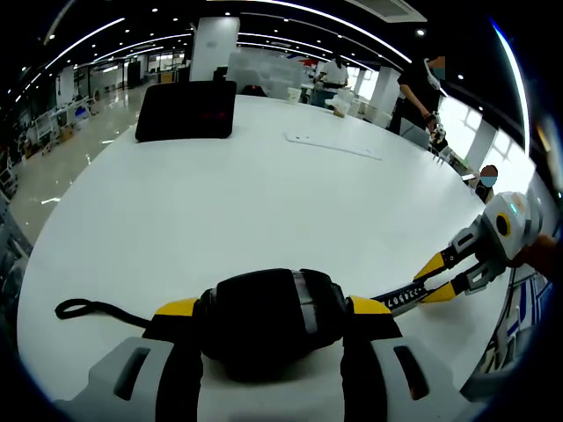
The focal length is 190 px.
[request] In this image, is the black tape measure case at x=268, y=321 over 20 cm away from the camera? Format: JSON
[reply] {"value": false}
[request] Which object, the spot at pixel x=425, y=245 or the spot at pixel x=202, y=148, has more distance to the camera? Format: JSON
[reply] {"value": "spot at pixel x=202, y=148"}
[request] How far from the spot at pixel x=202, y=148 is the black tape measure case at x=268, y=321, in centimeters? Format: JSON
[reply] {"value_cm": 35.0}
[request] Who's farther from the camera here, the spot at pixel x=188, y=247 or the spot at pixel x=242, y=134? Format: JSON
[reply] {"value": "spot at pixel x=242, y=134"}
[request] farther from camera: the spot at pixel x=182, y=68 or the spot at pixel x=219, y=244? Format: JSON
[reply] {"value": "spot at pixel x=182, y=68"}
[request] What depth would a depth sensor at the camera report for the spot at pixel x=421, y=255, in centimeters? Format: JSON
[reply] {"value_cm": 23.7}
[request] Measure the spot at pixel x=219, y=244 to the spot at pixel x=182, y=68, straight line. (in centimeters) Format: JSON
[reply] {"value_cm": 516.3}
